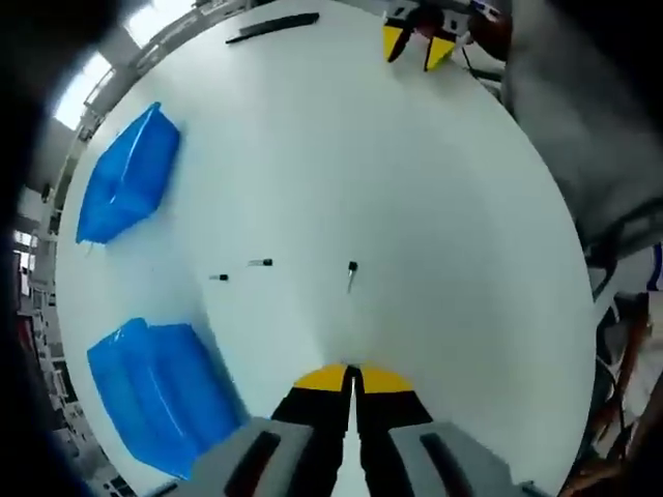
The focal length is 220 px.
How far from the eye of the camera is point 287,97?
0.15 metres

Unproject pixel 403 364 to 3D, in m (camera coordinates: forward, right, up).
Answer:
(0.123, 0.035, -0.059)

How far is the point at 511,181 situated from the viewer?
0.13 m

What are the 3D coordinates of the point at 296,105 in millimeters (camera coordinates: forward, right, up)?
(147, -44, 143)

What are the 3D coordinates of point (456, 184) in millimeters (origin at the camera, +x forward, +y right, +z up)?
(133, 78, 60)

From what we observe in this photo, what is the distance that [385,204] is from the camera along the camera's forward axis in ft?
0.44

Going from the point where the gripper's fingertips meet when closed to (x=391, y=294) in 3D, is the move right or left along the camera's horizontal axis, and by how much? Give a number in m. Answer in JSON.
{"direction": "right", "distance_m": 0.029}

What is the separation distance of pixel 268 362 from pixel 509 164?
0.24 m

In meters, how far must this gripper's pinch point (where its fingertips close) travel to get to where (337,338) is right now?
0.01

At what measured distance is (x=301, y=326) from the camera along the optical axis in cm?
12.8

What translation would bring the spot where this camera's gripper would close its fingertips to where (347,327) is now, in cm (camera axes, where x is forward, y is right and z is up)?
(0.2, 0.3, 1.5)

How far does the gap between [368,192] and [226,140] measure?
0.14 m

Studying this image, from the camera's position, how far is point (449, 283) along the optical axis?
12.7cm

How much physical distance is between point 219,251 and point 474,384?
204 mm

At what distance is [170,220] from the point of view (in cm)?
14.2

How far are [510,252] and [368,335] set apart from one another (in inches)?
4.65

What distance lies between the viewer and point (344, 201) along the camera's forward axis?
0.14 meters

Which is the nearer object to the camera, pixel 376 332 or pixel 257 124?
pixel 376 332

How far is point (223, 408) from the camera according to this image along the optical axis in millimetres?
115

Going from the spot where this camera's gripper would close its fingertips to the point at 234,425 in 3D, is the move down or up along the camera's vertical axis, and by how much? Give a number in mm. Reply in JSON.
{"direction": "down", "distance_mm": 67}

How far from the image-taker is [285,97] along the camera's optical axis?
15.0 centimetres

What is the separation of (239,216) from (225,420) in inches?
5.86

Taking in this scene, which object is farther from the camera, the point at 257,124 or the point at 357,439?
the point at 257,124

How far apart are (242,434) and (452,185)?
0.573 ft
